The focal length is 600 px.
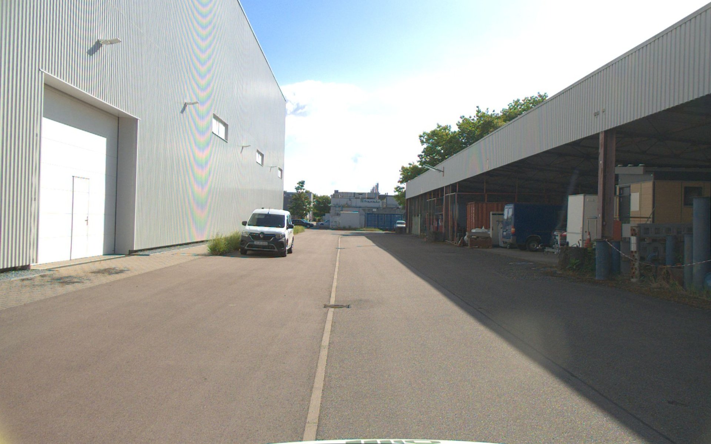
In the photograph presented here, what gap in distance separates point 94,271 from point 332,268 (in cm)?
733

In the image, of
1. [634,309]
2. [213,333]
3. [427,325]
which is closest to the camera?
[213,333]

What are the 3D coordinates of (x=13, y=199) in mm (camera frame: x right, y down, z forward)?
(-7356, -386, 12627)

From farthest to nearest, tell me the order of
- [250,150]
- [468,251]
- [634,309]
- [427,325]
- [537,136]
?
[250,150]
[468,251]
[537,136]
[634,309]
[427,325]

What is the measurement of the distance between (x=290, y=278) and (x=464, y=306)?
20.3 feet

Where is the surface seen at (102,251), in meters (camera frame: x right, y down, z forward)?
(-8.24, 1.00, 19.07)

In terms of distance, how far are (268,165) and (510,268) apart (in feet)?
128

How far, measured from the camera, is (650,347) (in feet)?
23.7

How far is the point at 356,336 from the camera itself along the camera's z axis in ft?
27.3

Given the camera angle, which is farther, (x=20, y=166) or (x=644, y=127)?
(x=644, y=127)

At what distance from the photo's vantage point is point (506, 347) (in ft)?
23.9

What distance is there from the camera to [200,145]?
28957 mm

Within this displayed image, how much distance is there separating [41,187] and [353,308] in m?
8.05

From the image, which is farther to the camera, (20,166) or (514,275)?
(514,275)

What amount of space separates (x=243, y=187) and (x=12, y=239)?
29.1m

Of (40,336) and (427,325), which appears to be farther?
(427,325)

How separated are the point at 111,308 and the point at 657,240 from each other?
13636mm

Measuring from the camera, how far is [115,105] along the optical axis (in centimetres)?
1808

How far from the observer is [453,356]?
6.85m

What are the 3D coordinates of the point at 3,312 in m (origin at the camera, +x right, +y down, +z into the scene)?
(-5.08, 1.28, 8.50)

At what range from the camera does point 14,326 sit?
24.9 ft

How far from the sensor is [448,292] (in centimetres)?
1280

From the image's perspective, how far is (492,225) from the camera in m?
34.3
